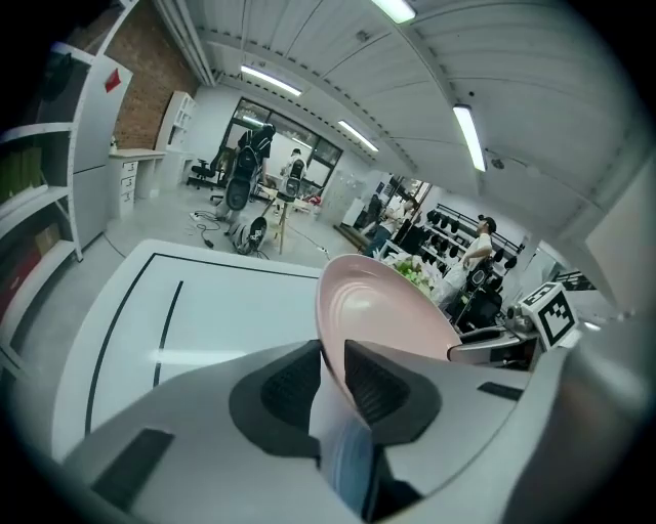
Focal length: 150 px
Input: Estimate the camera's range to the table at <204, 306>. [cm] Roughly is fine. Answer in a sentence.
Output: In camera coordinates, the table at <204, 306> has a depth of 19 centimetres.
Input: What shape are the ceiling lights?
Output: They are long, straight strips.
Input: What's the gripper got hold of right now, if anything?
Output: It's holding a pink plate by its edge.
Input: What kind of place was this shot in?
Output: An indoor workshop or lab space.
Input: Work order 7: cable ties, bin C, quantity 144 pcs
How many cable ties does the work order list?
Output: It lists 144 pcs of cable ties.
